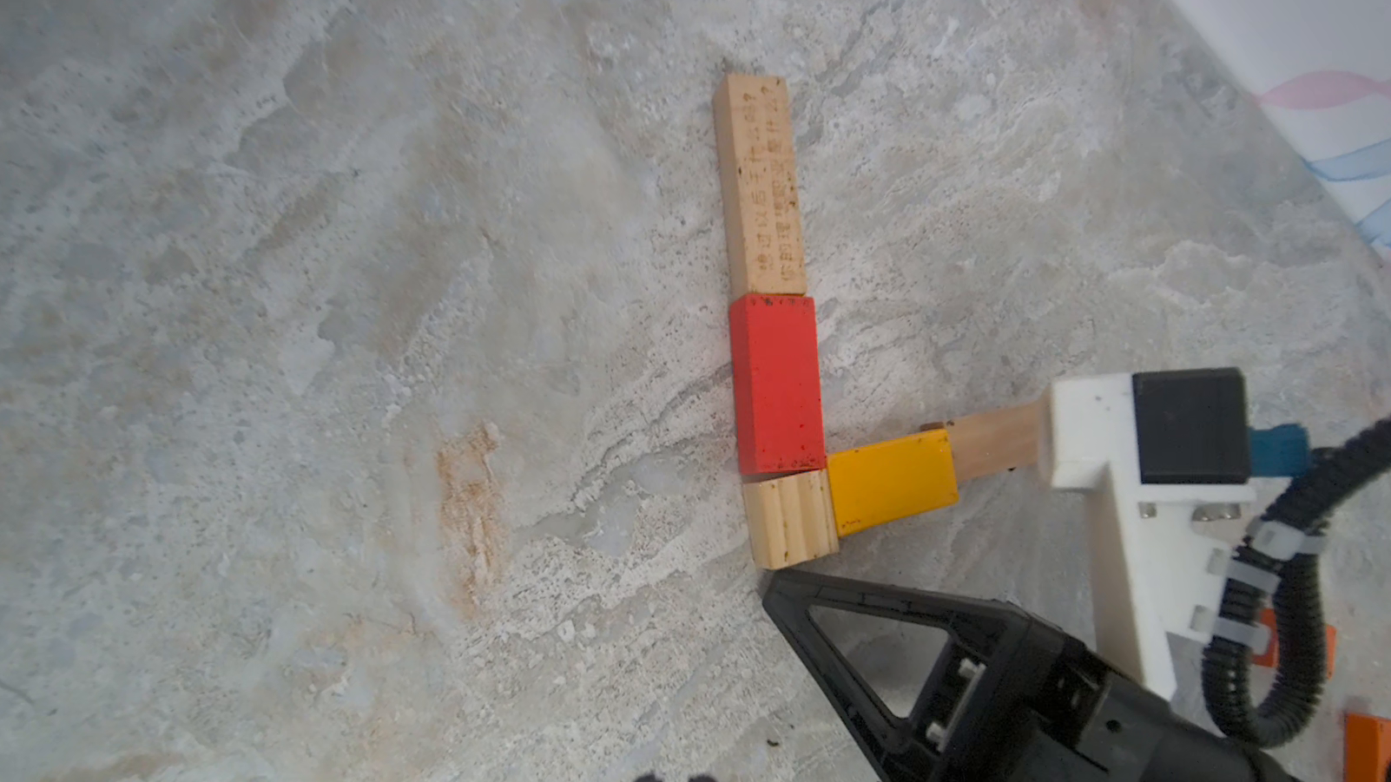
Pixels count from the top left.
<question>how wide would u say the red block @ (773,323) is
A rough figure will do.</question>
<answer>about 3 centimeters</answer>
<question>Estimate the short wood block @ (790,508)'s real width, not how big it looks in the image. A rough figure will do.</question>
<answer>about 3 centimeters</answer>
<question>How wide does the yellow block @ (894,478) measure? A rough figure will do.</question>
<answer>about 3 centimeters</answer>
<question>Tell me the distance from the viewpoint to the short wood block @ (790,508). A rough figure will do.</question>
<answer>about 21 centimeters</answer>
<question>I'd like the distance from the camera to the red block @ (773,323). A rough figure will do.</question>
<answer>about 21 centimeters</answer>
